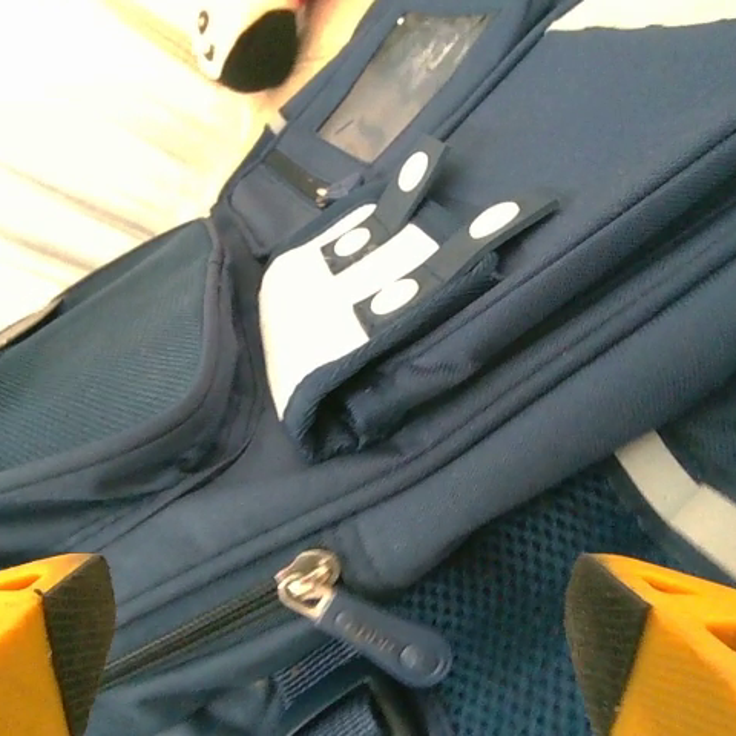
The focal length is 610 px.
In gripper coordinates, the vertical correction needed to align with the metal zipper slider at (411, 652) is 3.7 centimetres down.
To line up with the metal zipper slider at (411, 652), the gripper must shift right.
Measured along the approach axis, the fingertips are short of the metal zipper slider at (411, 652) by 1.6 centimetres.
